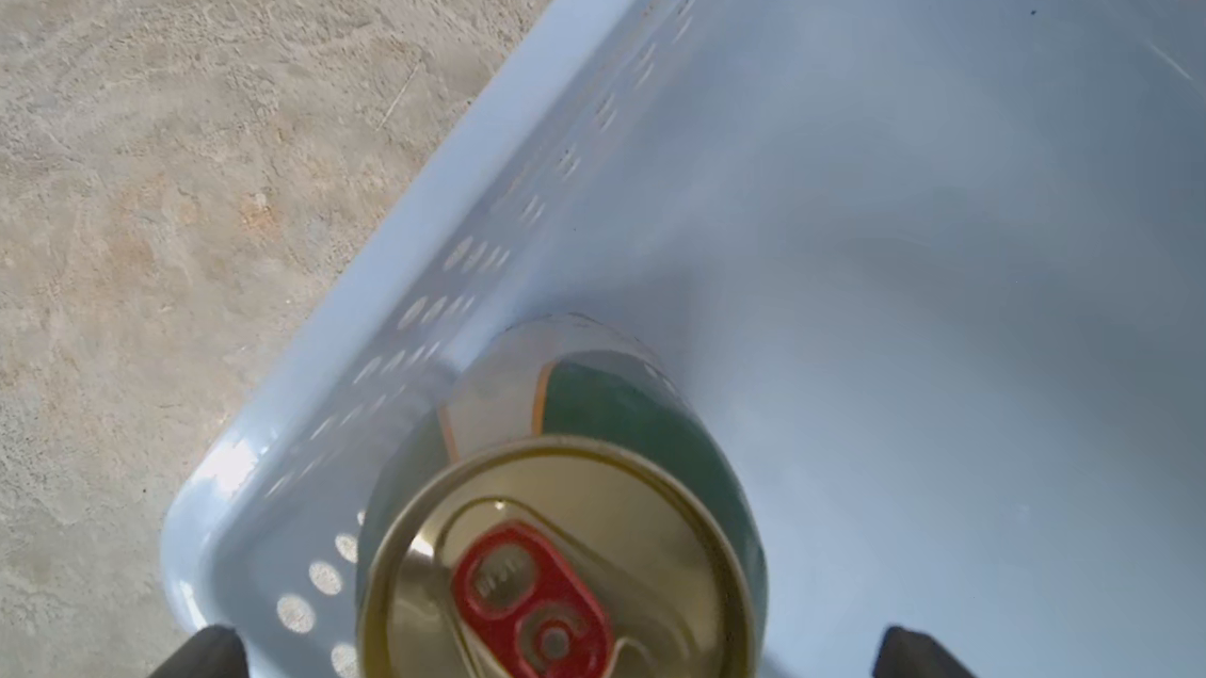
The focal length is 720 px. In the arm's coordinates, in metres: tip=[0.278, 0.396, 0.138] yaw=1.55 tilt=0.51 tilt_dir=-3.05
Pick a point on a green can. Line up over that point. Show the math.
Green can: at (564, 571)
Spot straight below the gripper: (564, 651)
Offset right in the picture ~ 0.000 m
Offset up in the picture ~ 0.011 m
Picture right, in the arm's axes = (cos(yaw), sin(yaw)) = (cos(1.55), sin(1.55)) = (0.021, 1.000)
Picture up, in the arm's axes = (-sin(yaw), cos(yaw)) = (-1.000, 0.021)
Move = offset right * picture right + offset up * picture up = 0.000 * (0.021, 1.000) + 0.011 * (-1.000, 0.021) = (-0.011, 0.000) m
New position = tip + move = (0.278, 0.396) + (-0.011, 0.000) = (0.267, 0.396) m
Length of the move = sqrt((-0.011)**2 + 0.000**2) = 0.011 m
Lined up before moving (within 0.02 m)? 0.011 < 0.02, so yes
